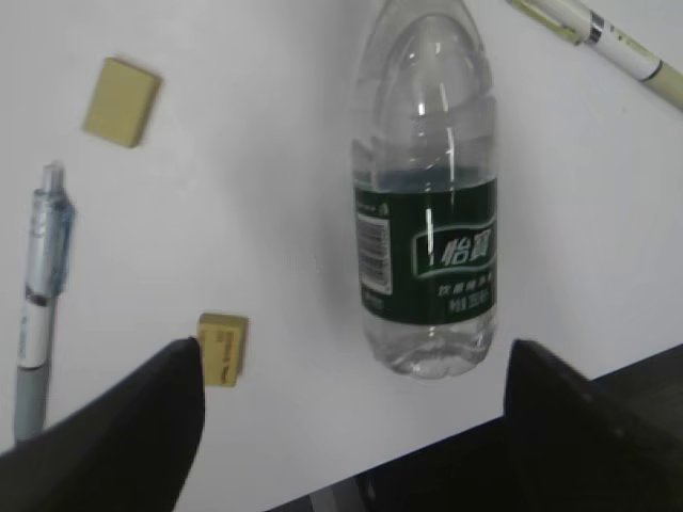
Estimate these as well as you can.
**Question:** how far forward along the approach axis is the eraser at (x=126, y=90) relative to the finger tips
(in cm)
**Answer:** Close to 12.1 cm.

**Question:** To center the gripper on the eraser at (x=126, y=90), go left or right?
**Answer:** Left for the eraser at (x=126, y=90).

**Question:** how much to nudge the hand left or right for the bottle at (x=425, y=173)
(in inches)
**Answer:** About 1.1 in right.

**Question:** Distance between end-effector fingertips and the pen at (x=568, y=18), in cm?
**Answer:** Looks like 19.6 cm.

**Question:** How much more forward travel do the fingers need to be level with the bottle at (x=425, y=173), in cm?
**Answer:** About 9.1 cm, forward only.

